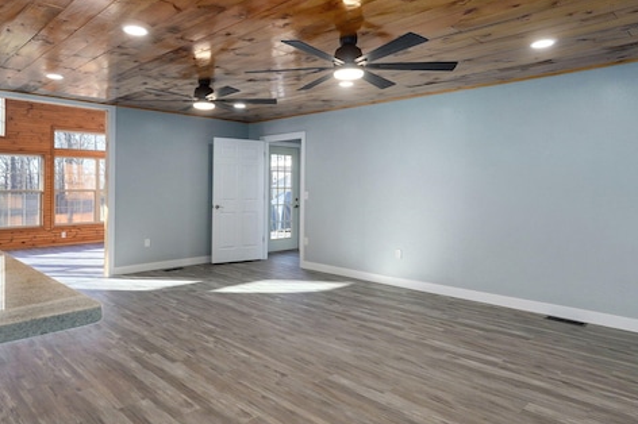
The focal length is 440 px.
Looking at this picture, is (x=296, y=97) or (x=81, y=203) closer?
(x=296, y=97)

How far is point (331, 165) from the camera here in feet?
20.9

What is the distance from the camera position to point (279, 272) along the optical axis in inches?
253

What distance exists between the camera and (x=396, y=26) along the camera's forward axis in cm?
298

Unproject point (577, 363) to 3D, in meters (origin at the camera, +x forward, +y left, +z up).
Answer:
(3.36, -1.84, -1.07)

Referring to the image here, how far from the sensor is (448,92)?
5.11 metres

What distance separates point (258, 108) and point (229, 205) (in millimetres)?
1671

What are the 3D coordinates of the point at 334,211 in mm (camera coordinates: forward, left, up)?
(6360, -210, 21)

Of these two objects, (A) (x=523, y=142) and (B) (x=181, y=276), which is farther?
(B) (x=181, y=276)

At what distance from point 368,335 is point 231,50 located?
2620mm

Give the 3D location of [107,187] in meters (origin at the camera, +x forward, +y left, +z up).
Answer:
(5.79, 2.86, 0.34)

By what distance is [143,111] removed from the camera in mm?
6060

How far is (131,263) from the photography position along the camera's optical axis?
6.07m

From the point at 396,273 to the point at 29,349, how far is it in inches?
156

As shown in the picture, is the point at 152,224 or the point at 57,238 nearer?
the point at 152,224

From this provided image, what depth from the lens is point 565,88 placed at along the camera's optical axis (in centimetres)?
435

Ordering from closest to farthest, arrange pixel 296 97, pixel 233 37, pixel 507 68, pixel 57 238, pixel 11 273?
pixel 11 273, pixel 233 37, pixel 507 68, pixel 296 97, pixel 57 238

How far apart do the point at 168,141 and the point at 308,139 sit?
210 centimetres

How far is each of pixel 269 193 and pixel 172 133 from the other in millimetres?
2070

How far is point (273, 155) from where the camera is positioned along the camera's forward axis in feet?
26.7

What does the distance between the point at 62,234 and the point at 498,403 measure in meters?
8.54

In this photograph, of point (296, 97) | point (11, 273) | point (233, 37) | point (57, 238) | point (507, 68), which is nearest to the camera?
point (11, 273)

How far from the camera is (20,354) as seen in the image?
3.18m
